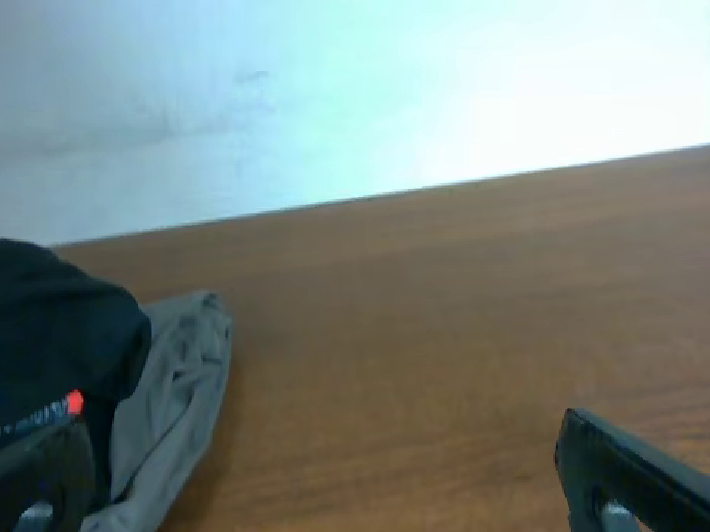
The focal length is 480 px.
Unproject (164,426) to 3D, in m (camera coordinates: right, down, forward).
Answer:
(-0.118, 0.100, 0.291)

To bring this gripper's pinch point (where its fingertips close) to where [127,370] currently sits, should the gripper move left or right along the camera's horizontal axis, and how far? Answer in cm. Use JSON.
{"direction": "left", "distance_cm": 13.2}

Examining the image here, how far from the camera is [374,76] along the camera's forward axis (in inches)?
22.00

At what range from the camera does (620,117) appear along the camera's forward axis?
0.622m

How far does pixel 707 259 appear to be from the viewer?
44.1cm

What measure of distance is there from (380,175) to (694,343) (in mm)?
381

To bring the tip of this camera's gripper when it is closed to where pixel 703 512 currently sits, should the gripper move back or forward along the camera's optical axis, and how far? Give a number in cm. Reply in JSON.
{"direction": "back", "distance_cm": 3.3}

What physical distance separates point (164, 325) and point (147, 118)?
12.24 inches

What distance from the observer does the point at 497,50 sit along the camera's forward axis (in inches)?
22.14

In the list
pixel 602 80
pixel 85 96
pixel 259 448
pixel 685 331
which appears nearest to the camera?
pixel 259 448

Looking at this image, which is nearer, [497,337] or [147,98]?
[497,337]

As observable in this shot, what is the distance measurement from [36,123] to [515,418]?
1.930 ft

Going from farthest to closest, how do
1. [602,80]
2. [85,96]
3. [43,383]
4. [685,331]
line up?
[602,80] → [85,96] → [685,331] → [43,383]

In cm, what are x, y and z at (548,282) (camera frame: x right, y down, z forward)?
(17.0, 1.5, 43.5)

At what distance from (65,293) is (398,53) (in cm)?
44.4

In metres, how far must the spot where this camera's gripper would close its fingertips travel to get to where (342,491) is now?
0.211

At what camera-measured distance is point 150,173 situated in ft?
1.913

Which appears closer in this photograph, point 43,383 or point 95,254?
point 43,383

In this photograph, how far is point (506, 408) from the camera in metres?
0.321

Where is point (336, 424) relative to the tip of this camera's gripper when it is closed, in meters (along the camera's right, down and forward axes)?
(-0.006, 0.073, 0.228)

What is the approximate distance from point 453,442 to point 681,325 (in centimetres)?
20.7

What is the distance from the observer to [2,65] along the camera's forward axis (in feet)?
1.649

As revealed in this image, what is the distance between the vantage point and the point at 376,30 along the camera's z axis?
0.534m

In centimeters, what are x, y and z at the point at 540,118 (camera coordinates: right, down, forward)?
(23.1, -18.4, 61.1)

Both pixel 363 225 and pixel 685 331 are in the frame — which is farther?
pixel 363 225

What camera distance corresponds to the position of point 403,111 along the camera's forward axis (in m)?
0.584

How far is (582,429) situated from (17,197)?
27.00 inches
